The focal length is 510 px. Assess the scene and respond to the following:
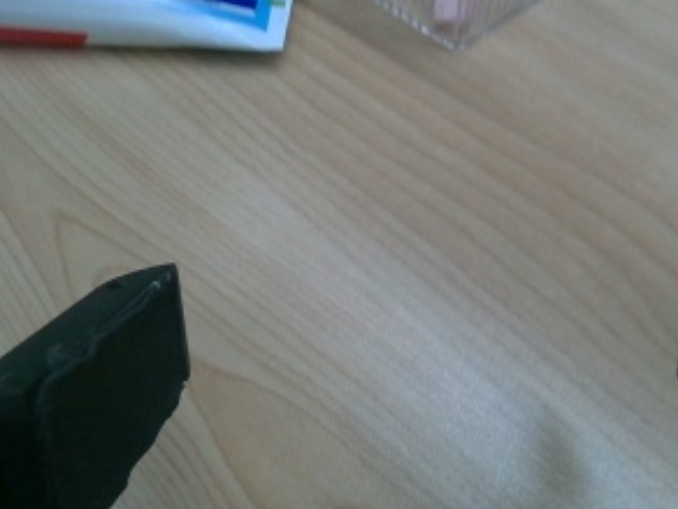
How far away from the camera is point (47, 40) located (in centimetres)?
21.3

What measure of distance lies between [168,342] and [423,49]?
16.8 centimetres

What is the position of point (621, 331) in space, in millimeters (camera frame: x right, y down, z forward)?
(81, 22, 137)

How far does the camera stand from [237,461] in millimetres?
130

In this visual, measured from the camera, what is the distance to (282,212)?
16.8 centimetres

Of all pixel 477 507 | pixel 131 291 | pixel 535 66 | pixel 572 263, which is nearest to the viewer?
pixel 131 291

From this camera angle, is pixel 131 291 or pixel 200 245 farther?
pixel 200 245

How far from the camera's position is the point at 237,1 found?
207 millimetres

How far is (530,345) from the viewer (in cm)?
13.8

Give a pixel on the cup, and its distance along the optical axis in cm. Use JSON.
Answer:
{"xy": [453, 1], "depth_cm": 18.9}

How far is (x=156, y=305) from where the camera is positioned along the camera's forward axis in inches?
3.14

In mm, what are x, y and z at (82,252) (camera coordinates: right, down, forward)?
(-80, -1, 166)

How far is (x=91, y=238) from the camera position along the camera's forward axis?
0.168 m

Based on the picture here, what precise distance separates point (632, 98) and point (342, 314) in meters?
0.140

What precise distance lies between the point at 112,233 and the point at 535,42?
0.581ft

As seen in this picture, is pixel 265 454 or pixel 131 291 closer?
pixel 131 291

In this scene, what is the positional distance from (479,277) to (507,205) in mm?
29

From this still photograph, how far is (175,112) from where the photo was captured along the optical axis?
19.5 cm
